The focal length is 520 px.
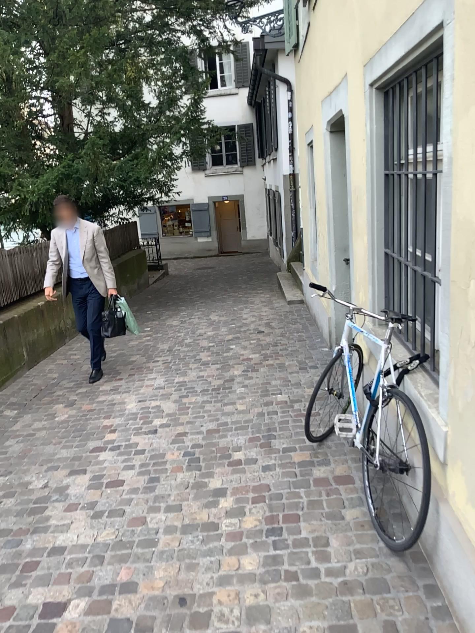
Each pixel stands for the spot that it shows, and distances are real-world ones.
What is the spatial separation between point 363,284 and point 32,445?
262 centimetres

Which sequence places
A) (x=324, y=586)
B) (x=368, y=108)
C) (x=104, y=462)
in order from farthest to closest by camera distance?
(x=104, y=462) → (x=368, y=108) → (x=324, y=586)

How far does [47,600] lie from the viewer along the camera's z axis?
219 centimetres

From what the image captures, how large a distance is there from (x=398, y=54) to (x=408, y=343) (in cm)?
133

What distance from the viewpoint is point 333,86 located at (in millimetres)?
3988

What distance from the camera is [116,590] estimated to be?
2209mm

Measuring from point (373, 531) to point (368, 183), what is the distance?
191 centimetres

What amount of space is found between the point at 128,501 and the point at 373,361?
66.5 inches

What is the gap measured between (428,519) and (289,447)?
115 centimetres

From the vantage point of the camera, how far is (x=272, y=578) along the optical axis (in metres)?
2.16

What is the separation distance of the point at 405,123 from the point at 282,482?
1950mm

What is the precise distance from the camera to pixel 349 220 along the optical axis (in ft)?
12.0

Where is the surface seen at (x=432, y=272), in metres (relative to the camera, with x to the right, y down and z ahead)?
(0.87, -0.17, 2.31)

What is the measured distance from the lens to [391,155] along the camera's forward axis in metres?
2.70

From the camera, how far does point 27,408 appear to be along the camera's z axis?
4648 mm

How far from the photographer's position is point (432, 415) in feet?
6.79

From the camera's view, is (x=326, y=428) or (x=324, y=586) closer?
(x=324, y=586)

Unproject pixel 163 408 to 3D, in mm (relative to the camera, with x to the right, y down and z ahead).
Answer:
(-600, 808, 4305)

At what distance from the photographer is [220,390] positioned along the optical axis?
14.9 feet

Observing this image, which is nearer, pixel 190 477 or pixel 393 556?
pixel 393 556

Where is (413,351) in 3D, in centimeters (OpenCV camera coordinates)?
(88, 21, 260)

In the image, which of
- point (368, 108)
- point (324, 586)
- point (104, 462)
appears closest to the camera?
point (324, 586)
